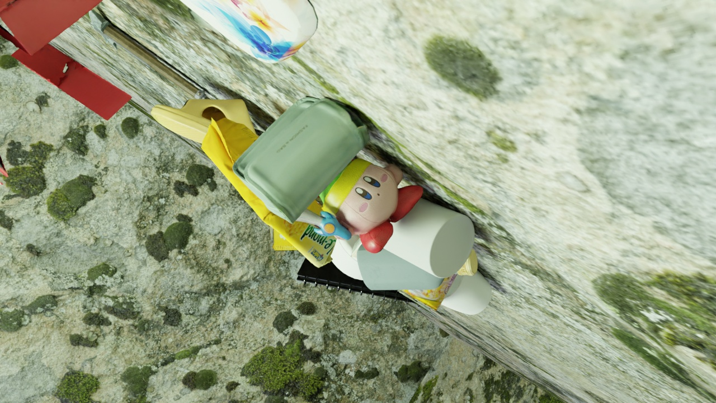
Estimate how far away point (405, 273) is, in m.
0.684
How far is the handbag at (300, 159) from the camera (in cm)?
53.5
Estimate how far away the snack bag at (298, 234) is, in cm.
71.4
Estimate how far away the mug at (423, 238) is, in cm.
63.8
